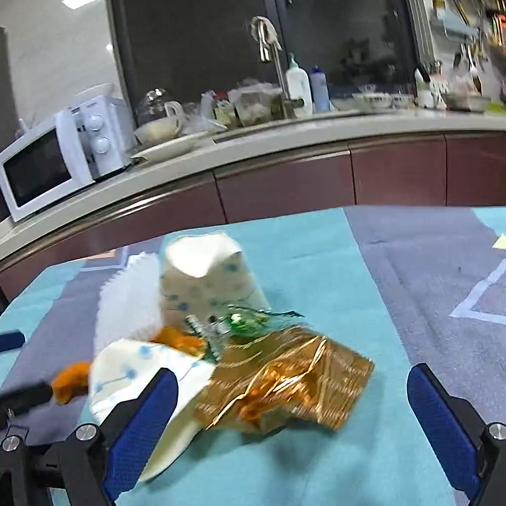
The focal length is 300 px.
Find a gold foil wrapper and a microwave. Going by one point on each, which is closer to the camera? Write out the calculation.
Gold foil wrapper: at (276, 377), depth: about 15.1 cm
Microwave: at (82, 144), depth: about 62.9 cm
Depths: 15.1 < 62.9
Closer to the camera: gold foil wrapper
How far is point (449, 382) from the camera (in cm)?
15.8
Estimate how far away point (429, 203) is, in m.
0.861
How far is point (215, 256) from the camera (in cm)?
20.2
